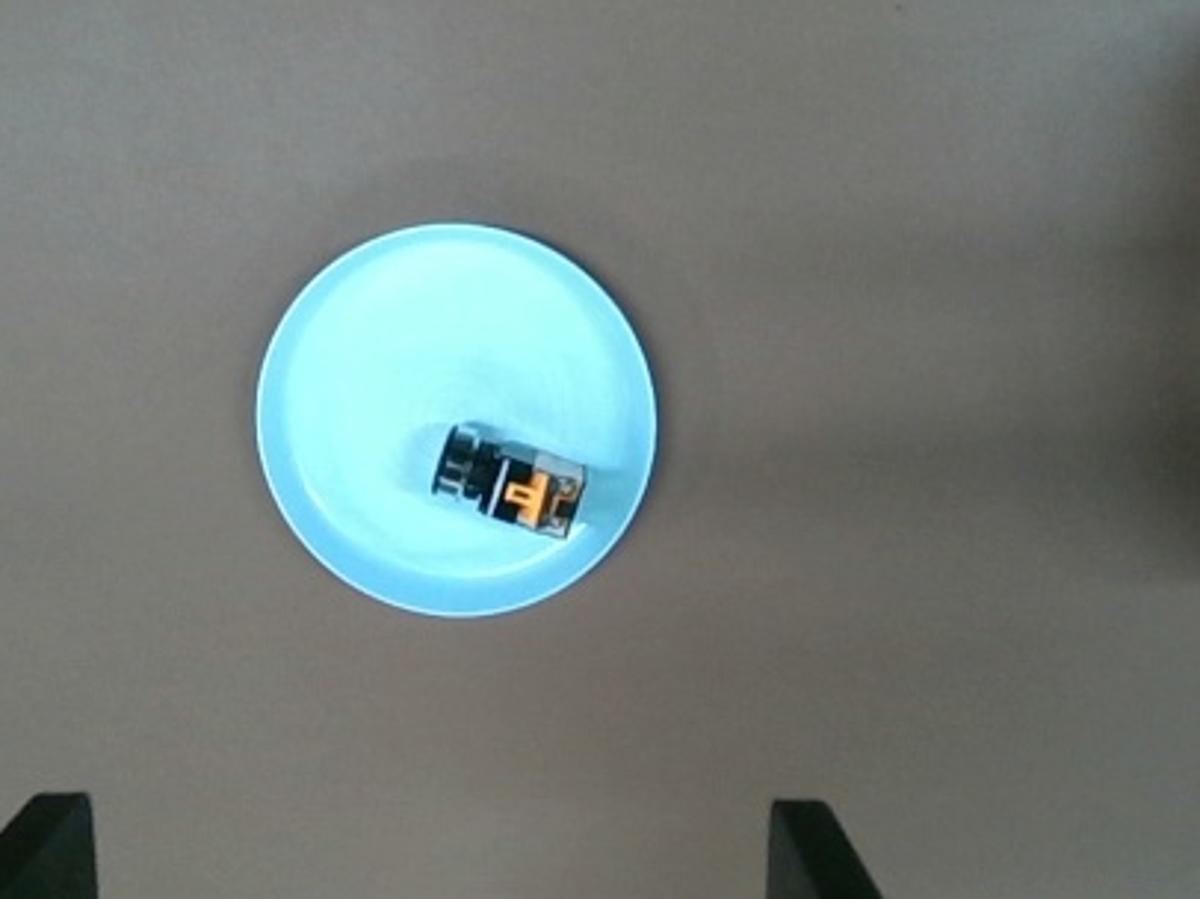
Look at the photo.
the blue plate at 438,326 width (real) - 185 mm
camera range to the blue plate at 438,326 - 534 mm
